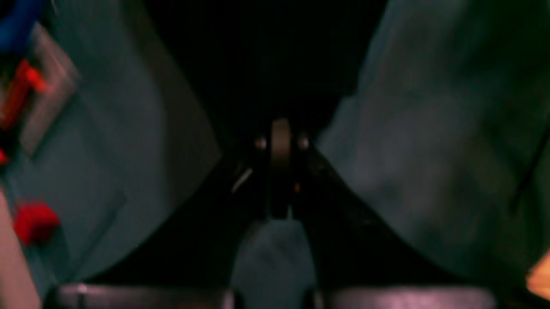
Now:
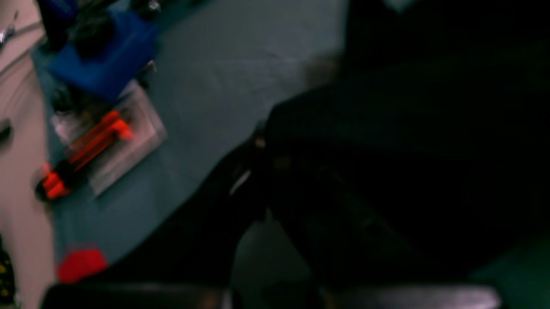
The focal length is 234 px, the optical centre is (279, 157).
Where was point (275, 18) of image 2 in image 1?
out of view
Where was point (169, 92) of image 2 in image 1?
[75, 30]
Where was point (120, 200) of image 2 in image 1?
[54, 153]
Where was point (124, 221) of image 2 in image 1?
[64, 171]
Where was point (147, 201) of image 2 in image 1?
[81, 147]
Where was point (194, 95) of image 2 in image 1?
[102, 29]
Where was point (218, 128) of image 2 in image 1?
[135, 58]
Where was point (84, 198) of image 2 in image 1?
[17, 159]
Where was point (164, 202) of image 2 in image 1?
[99, 144]
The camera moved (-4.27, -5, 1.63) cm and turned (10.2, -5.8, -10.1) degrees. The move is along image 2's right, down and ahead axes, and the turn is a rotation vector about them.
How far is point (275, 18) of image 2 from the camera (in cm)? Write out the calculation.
Same point in image 1: out of view, so can't triangulate
Estimated depth ≈ 28.9 cm
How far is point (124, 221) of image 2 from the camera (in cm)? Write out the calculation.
Same point in image 1: (64, 171)
Lens distortion: small
Corrected for the turn = (64, 171) rotated by (-10.2, 5.8, 10.1) degrees = (99, 177)
Parallax in y = 177 - 221 = -44 px
Pixels from centre = 177 - 157 = 20 px
Depth = (focal length × move down - pixels from centre × move ahead) / parallax = (234 × (-5) - 20 × 1.63) / (-44) = (-1170 - 32.6) / (-44) = -1202.6 / (-44) = 27.3 cm
